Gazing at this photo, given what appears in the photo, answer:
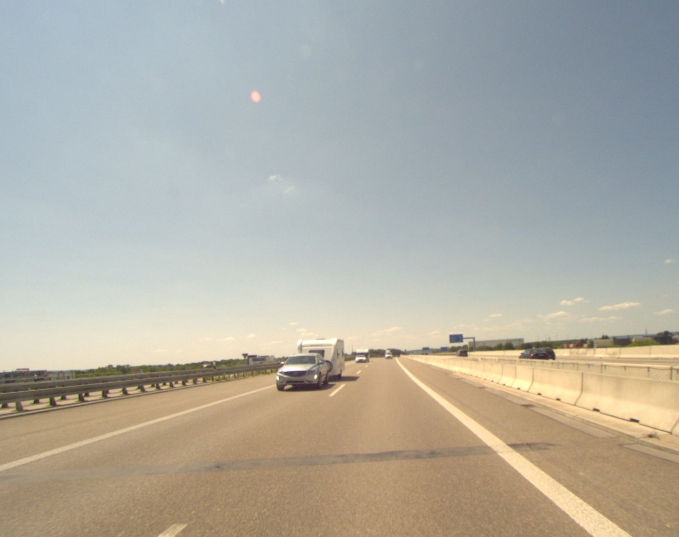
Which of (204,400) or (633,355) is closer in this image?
(204,400)

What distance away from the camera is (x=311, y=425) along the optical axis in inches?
376

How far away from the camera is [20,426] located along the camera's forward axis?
11669 millimetres

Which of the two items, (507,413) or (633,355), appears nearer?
(507,413)

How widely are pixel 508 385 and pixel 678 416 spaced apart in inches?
369

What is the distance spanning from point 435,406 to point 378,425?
12.3 ft

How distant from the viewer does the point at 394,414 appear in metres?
10.9

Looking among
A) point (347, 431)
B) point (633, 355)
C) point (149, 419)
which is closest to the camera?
point (347, 431)

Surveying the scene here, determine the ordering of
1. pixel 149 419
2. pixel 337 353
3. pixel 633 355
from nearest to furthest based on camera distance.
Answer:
pixel 149 419 → pixel 337 353 → pixel 633 355

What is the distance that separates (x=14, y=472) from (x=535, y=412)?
10.6 m

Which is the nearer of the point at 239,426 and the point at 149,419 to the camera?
the point at 239,426

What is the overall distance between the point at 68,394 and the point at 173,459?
11.0 meters

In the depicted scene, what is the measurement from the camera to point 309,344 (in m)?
25.0

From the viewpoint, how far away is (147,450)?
781 centimetres

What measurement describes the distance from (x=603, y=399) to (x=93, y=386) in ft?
68.3

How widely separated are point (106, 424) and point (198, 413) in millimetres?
2370

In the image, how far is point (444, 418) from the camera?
987 cm

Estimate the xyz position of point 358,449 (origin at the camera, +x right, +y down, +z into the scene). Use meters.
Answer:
(0.32, 3.13, 7.10)

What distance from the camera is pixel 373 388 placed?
62.0ft

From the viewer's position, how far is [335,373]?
23809 mm

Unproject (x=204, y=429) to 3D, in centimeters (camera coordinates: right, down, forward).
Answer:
(-310, 370, 982)

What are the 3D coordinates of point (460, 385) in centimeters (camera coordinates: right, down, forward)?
(561, 532, 1892)

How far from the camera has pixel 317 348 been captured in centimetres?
2482
